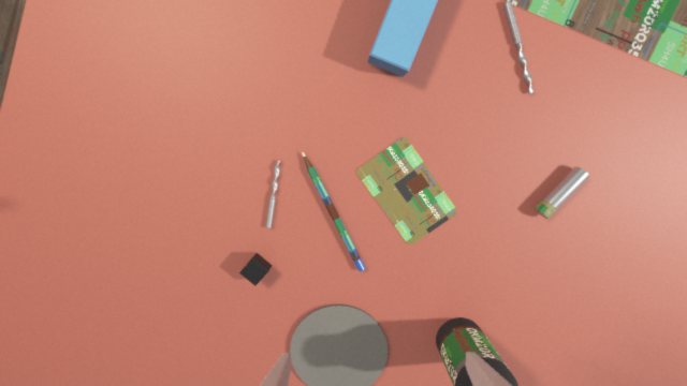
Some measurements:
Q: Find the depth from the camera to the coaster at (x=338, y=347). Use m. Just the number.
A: 0.349
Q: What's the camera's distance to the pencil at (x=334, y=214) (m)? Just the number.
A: 0.326
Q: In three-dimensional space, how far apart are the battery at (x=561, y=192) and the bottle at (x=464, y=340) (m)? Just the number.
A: 0.152
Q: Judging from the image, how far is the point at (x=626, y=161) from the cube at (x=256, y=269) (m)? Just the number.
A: 0.342
